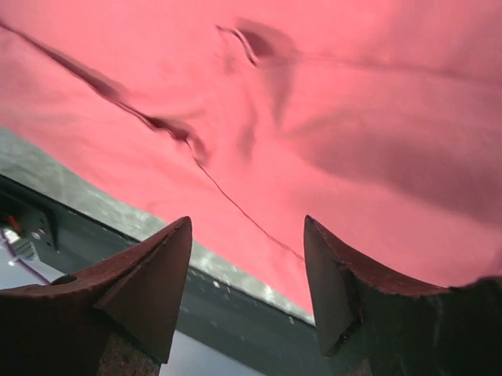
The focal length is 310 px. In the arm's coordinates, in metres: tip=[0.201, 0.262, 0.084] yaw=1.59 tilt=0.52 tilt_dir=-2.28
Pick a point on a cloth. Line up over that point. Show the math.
Cloth: pixel (241, 117)
Spot straight below the gripper: (292, 163)
Error right in the image ≈ -0.036 m
Error up in the image ≈ 0.028 m
Image right, in the arm's axes = (cos(yaw), sin(yaw)) = (cos(1.59), sin(1.59)) = (-0.019, 1.000)
Image up, in the arm's axes = (-sin(yaw), cos(yaw)) = (-1.000, -0.019)
Move = error right × image right + error up × image up = -0.036 × (-0.019, 1.000) + 0.028 × (-1.000, -0.019) = (-0.027, -0.037) m
New position = tip + move = (0.201, 0.262) + (-0.027, -0.037) = (0.174, 0.225) m
Length of the move = √((-0.027)² + (-0.037)²) = 0.046 m
Already lined up (within 0.02 m)? 0.046 ≥ 0.02, so no
